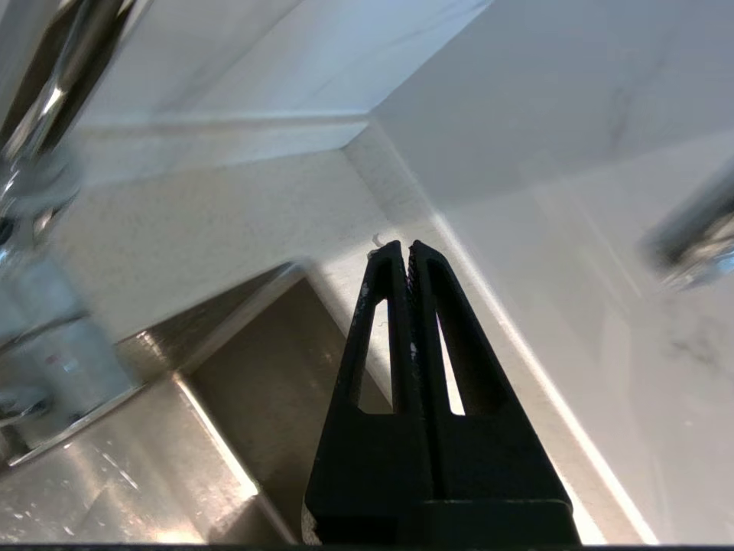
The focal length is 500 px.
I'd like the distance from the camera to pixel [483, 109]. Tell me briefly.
From the viewpoint of this photo, pixel [483, 109] is 48.9 cm away.
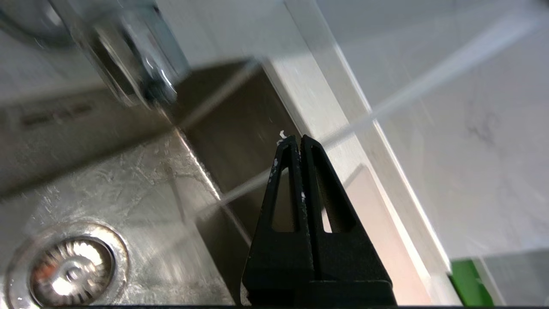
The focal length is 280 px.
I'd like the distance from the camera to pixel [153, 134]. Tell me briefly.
From the viewpoint of this photo, pixel [153, 134] is 43.2 cm away.
